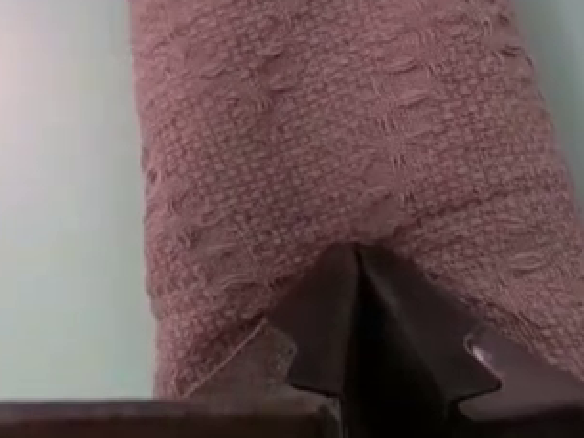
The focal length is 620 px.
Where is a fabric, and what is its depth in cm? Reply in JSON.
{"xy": [345, 125], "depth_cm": 10.4}
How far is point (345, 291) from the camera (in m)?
0.085
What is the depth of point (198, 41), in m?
0.115
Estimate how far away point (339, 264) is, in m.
0.096
